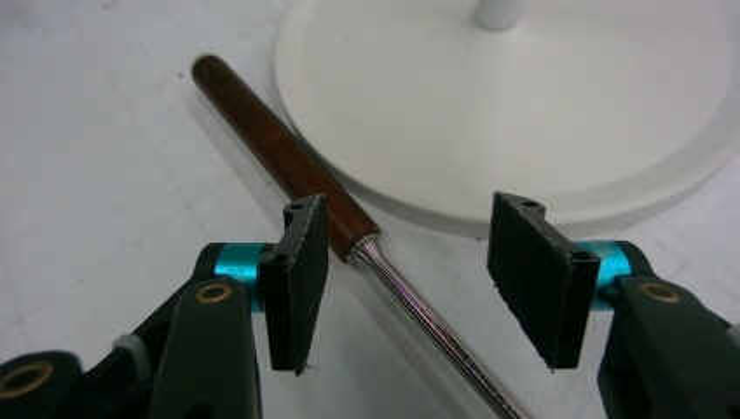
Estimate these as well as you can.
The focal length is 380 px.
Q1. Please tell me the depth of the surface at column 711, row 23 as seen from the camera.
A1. 15.2 cm.

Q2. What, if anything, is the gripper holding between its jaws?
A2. Nothing

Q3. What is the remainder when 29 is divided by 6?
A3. 5

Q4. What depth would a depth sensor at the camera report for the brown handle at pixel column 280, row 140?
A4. 14.7 cm.

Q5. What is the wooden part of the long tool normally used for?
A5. Holding the tool by hand

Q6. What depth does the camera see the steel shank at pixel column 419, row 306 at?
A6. 12.3 cm.

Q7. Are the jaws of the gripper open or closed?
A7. Open

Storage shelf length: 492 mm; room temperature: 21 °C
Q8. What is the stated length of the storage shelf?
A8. 492 mm

